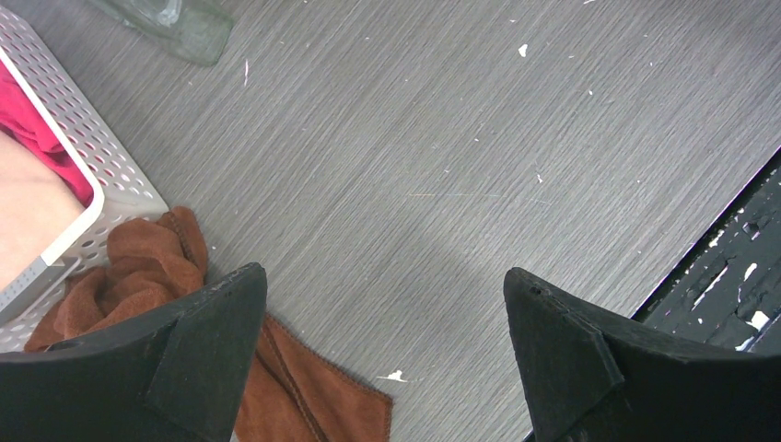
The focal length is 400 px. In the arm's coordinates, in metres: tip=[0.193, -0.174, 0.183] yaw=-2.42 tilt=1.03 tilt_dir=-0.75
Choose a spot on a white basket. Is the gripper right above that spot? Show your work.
White basket: at (125, 200)
Spot straight below the gripper: (421, 278)
Offset right in the image ≈ -0.218 m
Offset up in the image ≈ 0.058 m
Image right, in the arm's axes = (cos(yaw), sin(yaw)) = (cos(-2.42), sin(-2.42)) = (-0.751, -0.661)
Image up, in the arm's axes = (-sin(yaw), cos(yaw)) = (0.661, -0.751)
Move = offset right · image right + offset up · image up = -0.218 · (-0.751, -0.661) + 0.058 · (0.661, -0.751) = (0.202, 0.101) m
New position = tip + move = (0.193, -0.174) + (0.202, 0.101) = (0.395, -0.073) m
Length of the move = √(0.202² + 0.101²) = 0.226 m
Lined up (within 0.02 m)? 0.226 ≥ 0.02, so no
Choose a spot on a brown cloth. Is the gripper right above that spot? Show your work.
Brown cloth: at (305, 404)
Spot straight below the gripper: (421, 278)
Offset right in the image ≈ -0.089 m
Offset up in the image ≈ -0.096 m
Image right, in the arm's axes = (cos(yaw), sin(yaw)) = (cos(-2.42), sin(-2.42)) = (-0.751, -0.661)
Image up, in the arm's axes = (-sin(yaw), cos(yaw)) = (0.661, -0.751)
Move = offset right · image right + offset up · image up = -0.089 · (-0.751, -0.661) + (-0.096) · (0.661, -0.751) = (0.003, 0.131) m
New position = tip + move = (0.193, -0.174) + (0.003, 0.131) = (0.196, -0.043) m
Length of the move = √(0.003² + 0.131²) = 0.131 m
Lined up (within 0.02 m)? 0.131 ≥ 0.02, so no
